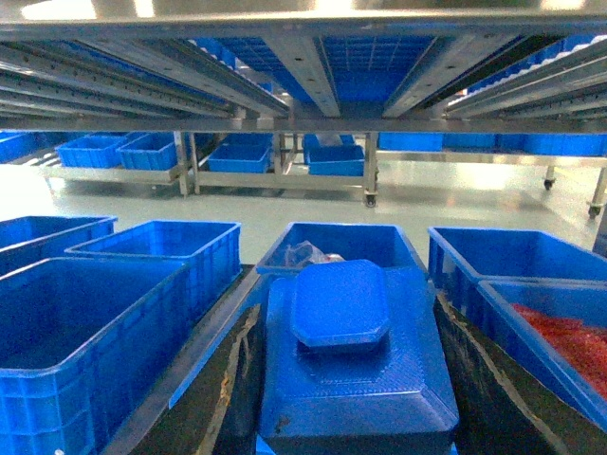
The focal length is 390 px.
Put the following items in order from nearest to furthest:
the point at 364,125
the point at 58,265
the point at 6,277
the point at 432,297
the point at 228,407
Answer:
the point at 228,407
the point at 432,297
the point at 6,277
the point at 58,265
the point at 364,125

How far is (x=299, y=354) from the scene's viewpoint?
7.9 cm

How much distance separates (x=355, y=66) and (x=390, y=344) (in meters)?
0.592

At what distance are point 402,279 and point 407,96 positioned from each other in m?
0.547

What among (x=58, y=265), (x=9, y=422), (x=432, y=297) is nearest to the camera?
(x=432, y=297)

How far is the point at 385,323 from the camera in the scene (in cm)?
7.4

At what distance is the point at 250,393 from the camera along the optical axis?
0.079 metres

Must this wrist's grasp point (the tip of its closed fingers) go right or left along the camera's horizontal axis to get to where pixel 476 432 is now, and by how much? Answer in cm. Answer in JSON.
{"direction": "right", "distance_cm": 2.4}

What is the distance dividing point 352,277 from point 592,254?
1040 millimetres

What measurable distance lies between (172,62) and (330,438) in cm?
42.0

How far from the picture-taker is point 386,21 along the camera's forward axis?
0.796 ft

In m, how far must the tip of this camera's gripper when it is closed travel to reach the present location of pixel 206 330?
0.811

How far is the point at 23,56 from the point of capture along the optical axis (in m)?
0.414

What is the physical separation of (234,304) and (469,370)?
91.7cm

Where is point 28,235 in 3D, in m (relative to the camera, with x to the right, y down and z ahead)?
(-0.984, 0.001, 1.314)

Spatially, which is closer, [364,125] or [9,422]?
[9,422]

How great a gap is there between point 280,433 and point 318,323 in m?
0.021

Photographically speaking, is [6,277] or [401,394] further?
[6,277]

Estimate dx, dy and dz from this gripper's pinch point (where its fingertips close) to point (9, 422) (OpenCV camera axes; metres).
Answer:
(-0.350, 0.188, 0.326)

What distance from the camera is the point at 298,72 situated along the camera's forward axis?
0.438 meters

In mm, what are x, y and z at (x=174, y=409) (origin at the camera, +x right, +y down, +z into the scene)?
(-23, 29, 63)

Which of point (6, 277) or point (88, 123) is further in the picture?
point (88, 123)

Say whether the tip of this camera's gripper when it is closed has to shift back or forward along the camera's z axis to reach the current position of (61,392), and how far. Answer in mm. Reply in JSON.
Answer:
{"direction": "forward", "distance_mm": 330}

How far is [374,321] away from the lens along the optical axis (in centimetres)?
7.4

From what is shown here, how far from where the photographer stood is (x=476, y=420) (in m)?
0.075

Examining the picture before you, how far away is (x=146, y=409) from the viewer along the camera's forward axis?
576mm

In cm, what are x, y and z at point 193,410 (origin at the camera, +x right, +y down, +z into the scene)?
(-2.0, 2.9, 6.2)
